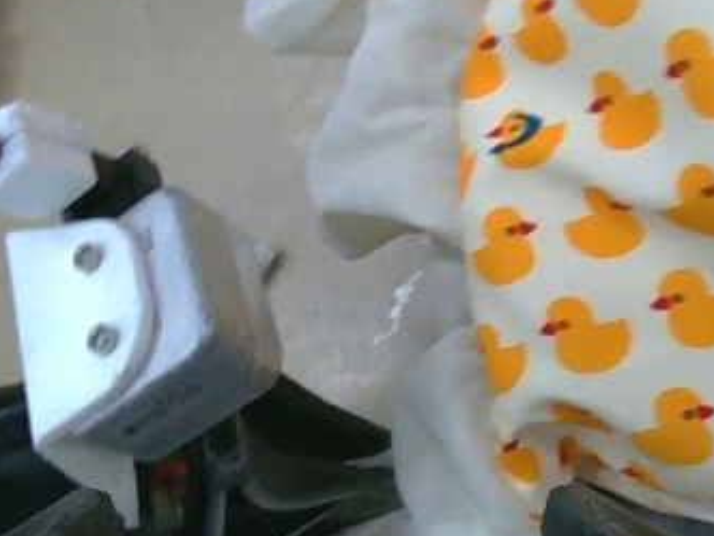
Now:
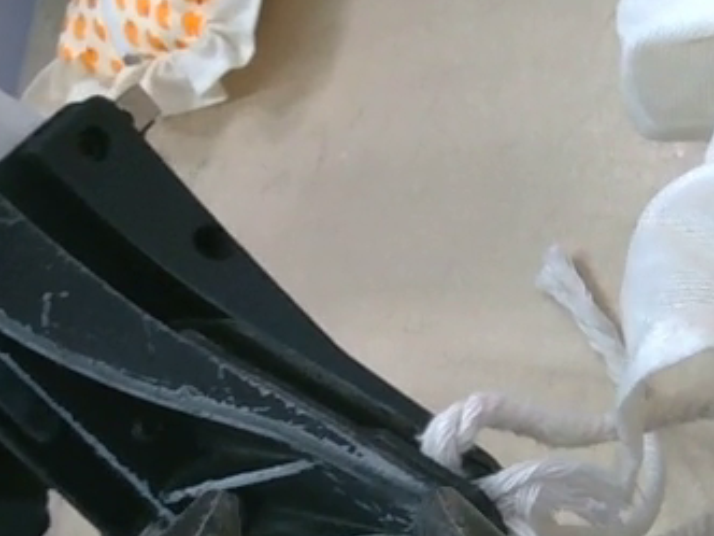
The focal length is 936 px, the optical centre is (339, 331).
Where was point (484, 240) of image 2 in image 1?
hidden
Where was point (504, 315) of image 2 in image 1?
hidden
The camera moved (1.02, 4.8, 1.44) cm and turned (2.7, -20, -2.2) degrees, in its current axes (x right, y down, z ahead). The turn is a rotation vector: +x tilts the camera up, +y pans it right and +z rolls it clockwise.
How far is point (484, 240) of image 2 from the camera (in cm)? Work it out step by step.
Match in image 1: hidden, so can't triangulate
Depth ≈ 38.0 cm
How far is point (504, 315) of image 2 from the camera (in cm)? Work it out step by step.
Match in image 1: hidden, so can't triangulate
Depth ≈ 36.5 cm
